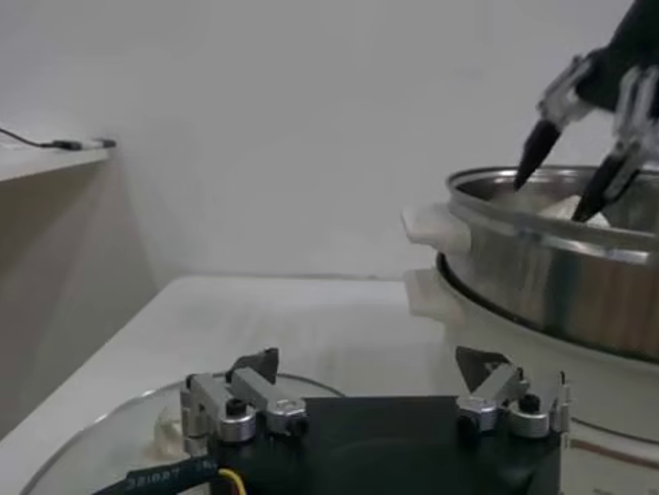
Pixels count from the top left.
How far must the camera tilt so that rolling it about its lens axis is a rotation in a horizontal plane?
71°

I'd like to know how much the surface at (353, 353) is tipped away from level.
0°

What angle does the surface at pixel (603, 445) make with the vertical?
17°

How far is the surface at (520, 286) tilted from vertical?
2°

